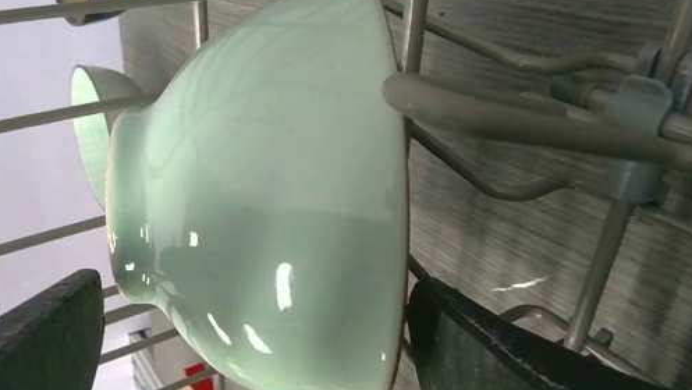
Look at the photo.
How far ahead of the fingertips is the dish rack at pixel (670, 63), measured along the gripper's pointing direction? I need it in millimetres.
around 9 mm
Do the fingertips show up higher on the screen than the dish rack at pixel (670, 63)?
no
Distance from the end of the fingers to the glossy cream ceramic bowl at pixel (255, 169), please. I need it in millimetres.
around 40 mm
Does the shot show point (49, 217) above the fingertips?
yes
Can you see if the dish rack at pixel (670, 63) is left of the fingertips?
no
